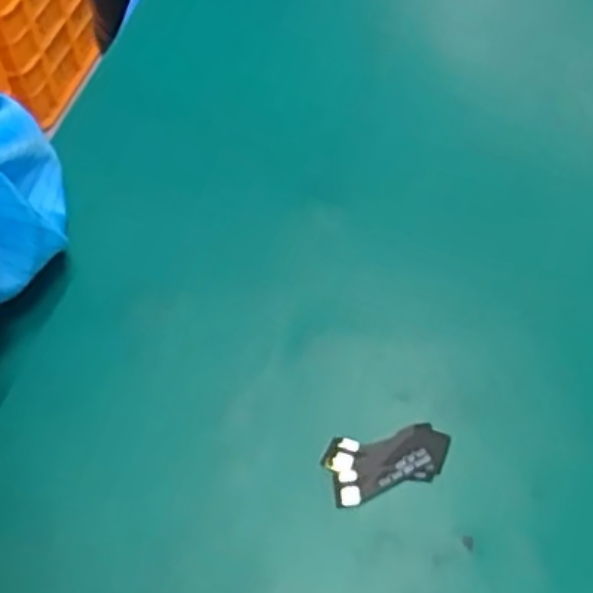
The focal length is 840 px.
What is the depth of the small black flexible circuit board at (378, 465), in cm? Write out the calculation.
Edge pixels: (331, 478), (450, 437)
Actual size: about 3.9 cm
Apparent size = sqrt((450 - 331)^2 + (478 - 437)^2) = 126 px
Depth = focal length * actual size / apparent size = 840 * 3.9 / 126 = 26.0 cm
